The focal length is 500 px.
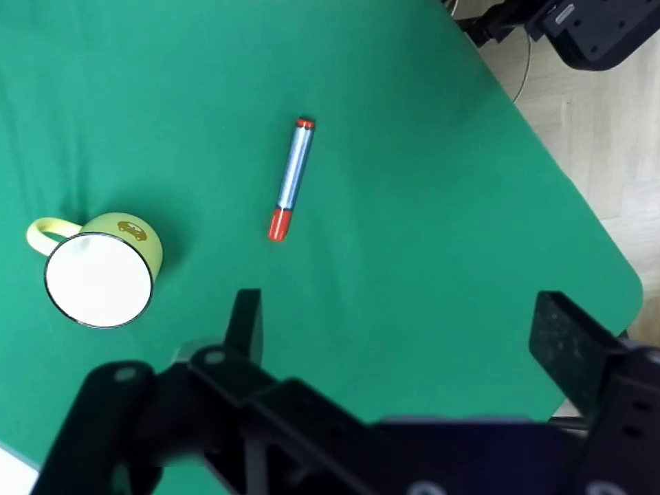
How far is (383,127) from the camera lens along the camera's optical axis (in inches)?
20.38

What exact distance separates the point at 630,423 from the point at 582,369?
0.047m

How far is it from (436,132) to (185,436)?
46.8cm

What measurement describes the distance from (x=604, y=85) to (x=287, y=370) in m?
1.193

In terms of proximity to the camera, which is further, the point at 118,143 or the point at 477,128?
the point at 477,128

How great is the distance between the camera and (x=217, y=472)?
10.9cm

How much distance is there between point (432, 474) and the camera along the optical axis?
7.3cm

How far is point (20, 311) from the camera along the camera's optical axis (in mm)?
536

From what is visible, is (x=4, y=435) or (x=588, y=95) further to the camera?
(x=588, y=95)

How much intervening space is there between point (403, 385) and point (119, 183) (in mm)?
408

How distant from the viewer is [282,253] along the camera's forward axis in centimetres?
55.1

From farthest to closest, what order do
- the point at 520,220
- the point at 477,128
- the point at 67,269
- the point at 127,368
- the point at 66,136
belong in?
the point at 520,220 → the point at 477,128 → the point at 66,136 → the point at 67,269 → the point at 127,368

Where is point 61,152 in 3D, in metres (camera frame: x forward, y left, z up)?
(0.484, 0.264, 0.094)

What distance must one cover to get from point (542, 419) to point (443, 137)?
16.08 inches

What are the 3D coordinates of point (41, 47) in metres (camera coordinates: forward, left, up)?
(0.450, 0.263, 0.183)

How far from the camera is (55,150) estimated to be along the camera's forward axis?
0.482m

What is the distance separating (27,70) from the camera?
1.492 ft

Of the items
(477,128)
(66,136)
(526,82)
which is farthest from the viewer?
(526,82)

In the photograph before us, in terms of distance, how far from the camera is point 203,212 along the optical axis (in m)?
0.523

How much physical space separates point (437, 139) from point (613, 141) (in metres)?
1.097

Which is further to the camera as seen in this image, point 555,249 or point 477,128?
point 555,249

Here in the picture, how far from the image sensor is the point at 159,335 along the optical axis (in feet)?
1.862

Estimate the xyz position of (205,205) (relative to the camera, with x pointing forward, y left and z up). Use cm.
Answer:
(52.0, 13.0, 4.4)
